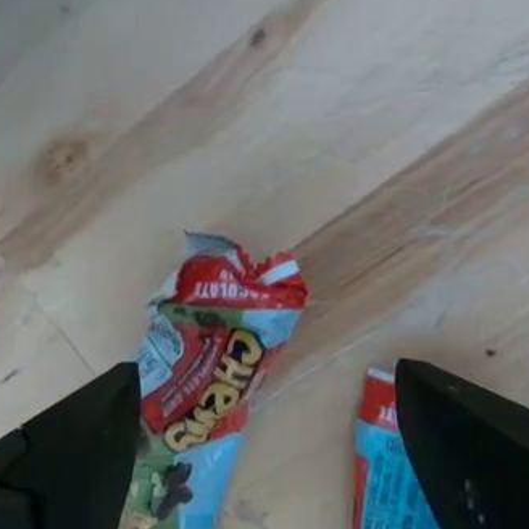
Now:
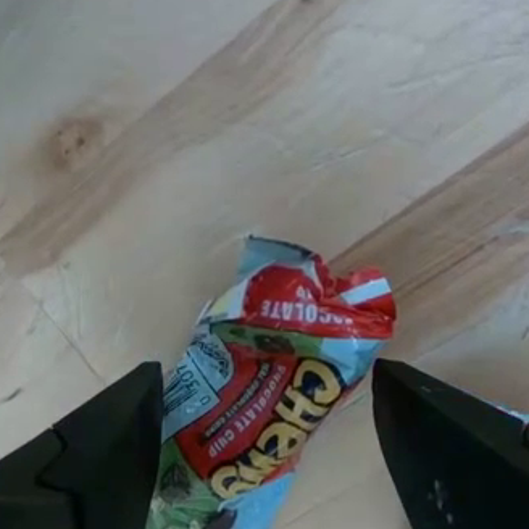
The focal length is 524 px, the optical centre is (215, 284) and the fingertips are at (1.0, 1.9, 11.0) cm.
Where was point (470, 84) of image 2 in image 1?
[390, 114]
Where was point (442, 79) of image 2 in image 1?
[367, 110]
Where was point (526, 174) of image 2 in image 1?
[436, 188]
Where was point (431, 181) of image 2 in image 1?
[360, 192]
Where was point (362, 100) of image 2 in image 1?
[303, 126]
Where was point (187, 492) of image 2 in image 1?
[147, 448]
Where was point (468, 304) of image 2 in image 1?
[393, 295]
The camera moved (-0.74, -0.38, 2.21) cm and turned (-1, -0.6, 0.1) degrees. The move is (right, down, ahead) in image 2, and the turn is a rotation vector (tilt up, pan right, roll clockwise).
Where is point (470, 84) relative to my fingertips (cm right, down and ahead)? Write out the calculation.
Same point in image 1: (390, 114)
Lens distortion: small
With the camera's turn undone = (390, 114) rotated by (1, 0.6, -0.1) degrees = (397, 103)
Parallax in x = 397 - 470 = -73 px
Pixels from centre = 397 - 215 = 182 px
Depth = (focal length · move right - pixels from centre · move ahead) / parallax = (524 · (-0.74) - 182 · 2.21) / (-73) = (-387.76 - 402.22) / (-73) = -789.98 / (-73) = 10.8 cm
Right of the camera = (x - centre x) · depth / focal length = (470 - 215) · 10.8 / 524 = 5.3 cm
Down from the camera = (y - centre y) · depth / focal length = (84 - 284) · 10.8 / 524 = -4.1 cm
From the fingertips = (right, down, depth) - fingertips = (5.3, -4.1, 10.8) - (1.0, 1.9, 11.0) = (4.3, -6.0, -0.2) cm
Between the fingers? no
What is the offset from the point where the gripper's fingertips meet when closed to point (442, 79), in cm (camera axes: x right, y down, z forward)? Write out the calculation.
Same point in image 1: (367, 110)
Lens distortion: small
With the camera's turn undone = (367, 110) rotated by (1, 0.6, -0.1) degrees = (374, 99)
Parallax in x = 374 - 442 = -68 px
Pixels from centre = 374 - 215 = 159 px
Depth = (focal length · move right - pixels from centre · move ahead) / parallax = (524 · (-0.74) - 159 · 2.21) / (-68) = (-387.76 - 351.39) / (-68) = -739.15 / (-68) = 10.9 cm
Right of the camera = (x - centre x) · depth / focal length = (442 - 215) · 10.9 / 524 = 4.7 cm
Down from the camera = (y - centre y) · depth / focal length = (79 - 284) · 10.9 / 524 = -4.3 cm
From the fingertips = (right, down, depth) - fingertips = (4.7, -4.3, 10.9) - (1.0, 1.9, 11.0) = (3.7, -6.2, -0.1) cm
Between the fingers? no
